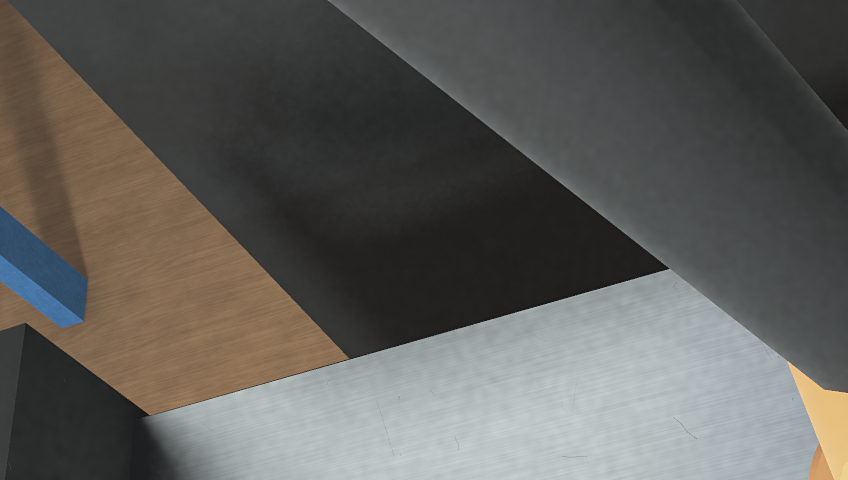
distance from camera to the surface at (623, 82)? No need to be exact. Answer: about 253 mm
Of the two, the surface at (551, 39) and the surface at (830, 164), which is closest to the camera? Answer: the surface at (551, 39)
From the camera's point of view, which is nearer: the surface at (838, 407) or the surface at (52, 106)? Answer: the surface at (838, 407)
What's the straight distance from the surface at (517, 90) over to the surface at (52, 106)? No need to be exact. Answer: about 2284 mm
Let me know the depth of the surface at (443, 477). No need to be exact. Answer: about 654 mm
